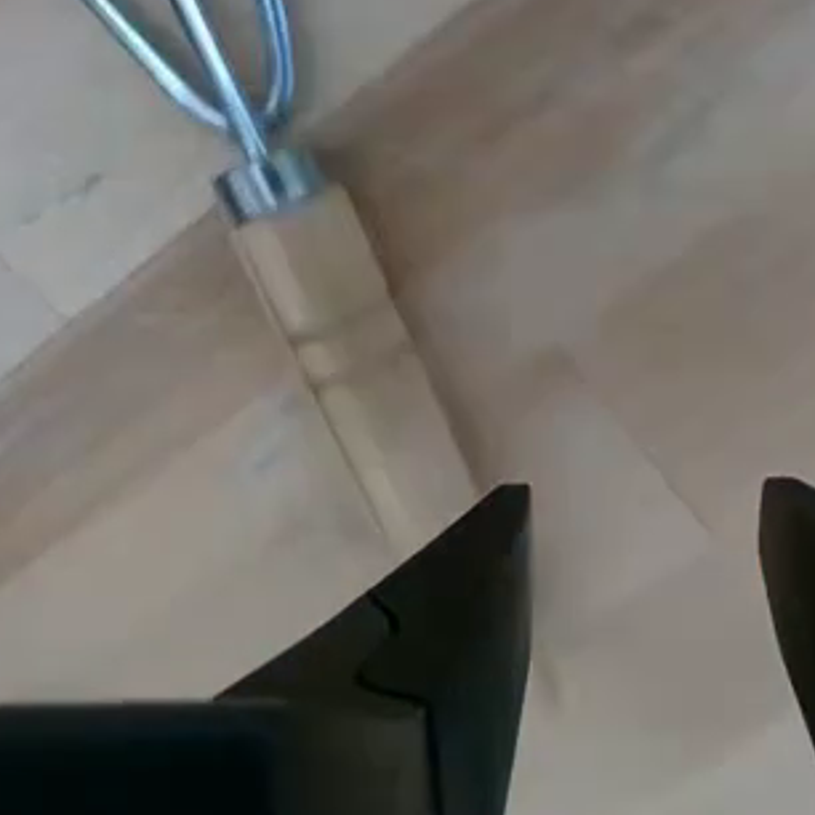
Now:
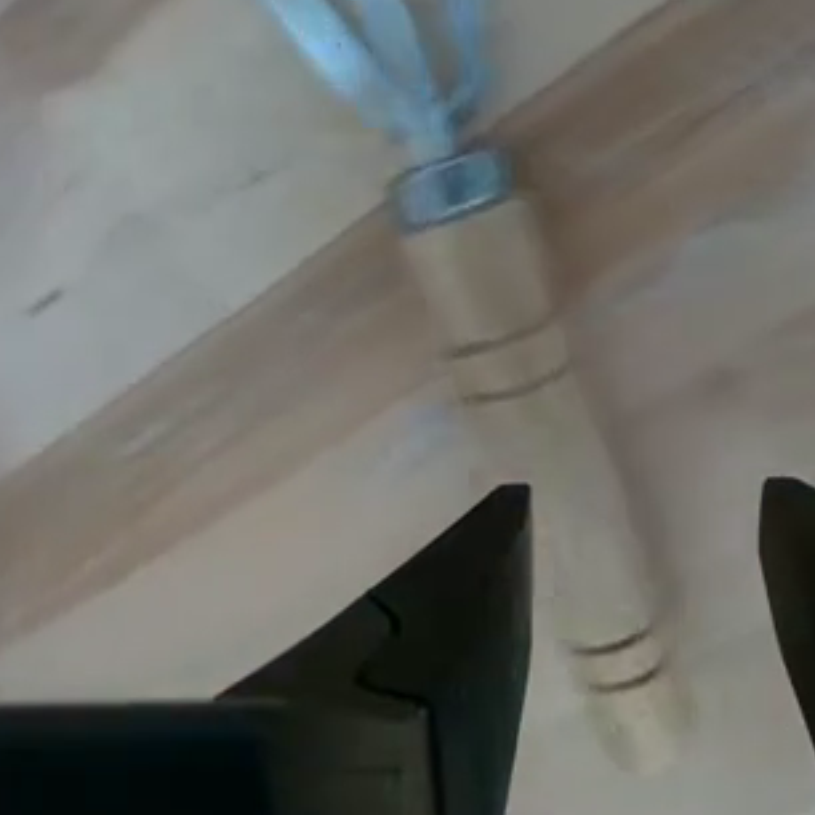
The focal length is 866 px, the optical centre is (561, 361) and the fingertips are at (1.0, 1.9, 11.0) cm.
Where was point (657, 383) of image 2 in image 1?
[496, 368]
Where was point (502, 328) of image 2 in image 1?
[332, 317]
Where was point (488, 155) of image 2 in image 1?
[307, 151]
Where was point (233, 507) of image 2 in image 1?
[92, 516]
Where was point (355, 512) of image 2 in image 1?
[219, 512]
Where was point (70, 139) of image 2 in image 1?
out of view
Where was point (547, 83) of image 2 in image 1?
[362, 85]
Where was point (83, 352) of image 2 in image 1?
out of view
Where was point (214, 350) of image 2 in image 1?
[57, 358]
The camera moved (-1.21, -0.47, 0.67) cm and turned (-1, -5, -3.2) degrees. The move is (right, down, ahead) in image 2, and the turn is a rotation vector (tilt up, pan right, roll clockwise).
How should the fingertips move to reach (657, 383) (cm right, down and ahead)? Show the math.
Same point in image 1: (496, 368)
Lens distortion: small
Corrected for the turn = (496, 368) rotated by (1, 5, 3.2) degrees = (572, 351)
Disparity in x = 572 - 657 = -85 px
Pixels from centre = 572 - 561 = 11 px
Depth = (focal length × move right - pixels from centre × move ahead) / disparity = (866 × (-1.21) - 11 × 0.67) / (-85) = (-1047.86 - 7.37) / (-85) = -1055.23 / (-85) = 12.4 cm
Right of the camera = (x - centre x) × depth / focal length = (657 - 561) × 12.4 / 866 = 1.4 cm
Down from the camera = (y - centre y) × depth / focal length = (383 - 361) × 12.4 / 866 = 0.3 cm
From the fingertips = (right, down, depth) - fingertips = (1.4, 0.3, 12.4) - (1.0, 1.9, 11.0) = (0.4, -1.6, 1.4) cm
Between the fingers? no
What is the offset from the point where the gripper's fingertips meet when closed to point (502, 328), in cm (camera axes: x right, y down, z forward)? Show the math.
Same point in image 1: (332, 317)
Lens distortion: small
Corrected for the turn = (332, 317) rotated by (1, 5, 3.2) degrees = (414, 292)
Disparity in x = 414 - 502 = -88 px
Pixels from centre = 414 - 561 = -147 px
Depth = (focal length × move right - pixels from centre × move ahead) / disparity = (866 × (-1.21) - (-147) × 0.67) / (-88) = (-1047.86 - (-98.49)) / (-88) = -949.37 / (-88) = 10.8 cm
Right of the camera = (x - centre x) × depth / focal length = (502 - 561) × 10.8 / 866 = -0.7 cm
Down from the camera = (y - centre y) × depth / focal length = (328 - 361) × 10.8 / 866 = -0.4 cm
From the fingertips = (right, down, depth) - fingertips = (-0.7, -0.4, 10.8) - (1.0, 1.9, 11.0) = (-1.7, -2.3, -0.2) cm
Between the fingers? no
